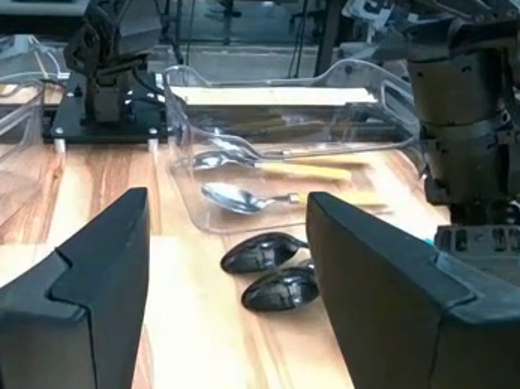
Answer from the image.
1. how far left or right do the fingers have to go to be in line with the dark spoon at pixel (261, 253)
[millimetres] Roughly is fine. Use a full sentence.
The side-to-side move that centers the gripper on the dark spoon at pixel (261, 253) is 43 mm to the right.
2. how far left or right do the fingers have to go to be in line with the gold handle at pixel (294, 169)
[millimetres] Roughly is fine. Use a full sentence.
The side-to-side move that centers the gripper on the gold handle at pixel (294, 169) is 95 mm to the right.
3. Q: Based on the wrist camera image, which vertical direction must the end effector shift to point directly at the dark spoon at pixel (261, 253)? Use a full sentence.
As shown by the wrist cam, the gripper reaches the dark spoon at pixel (261, 253) in aim by moving down.
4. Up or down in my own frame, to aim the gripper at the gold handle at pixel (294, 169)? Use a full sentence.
In gripper coordinates, the vertical direction toward the gold handle at pixel (294, 169) is down.
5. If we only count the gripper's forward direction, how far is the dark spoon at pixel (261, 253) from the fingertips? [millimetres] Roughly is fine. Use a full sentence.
Measured along the approach axis, the fingertips are short of the dark spoon at pixel (261, 253) by 239 mm.
